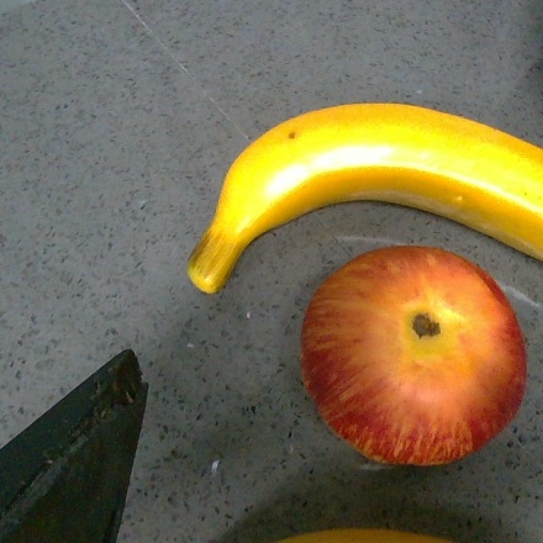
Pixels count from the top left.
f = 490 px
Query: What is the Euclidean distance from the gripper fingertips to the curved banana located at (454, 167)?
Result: I estimate 12.1 centimeters.
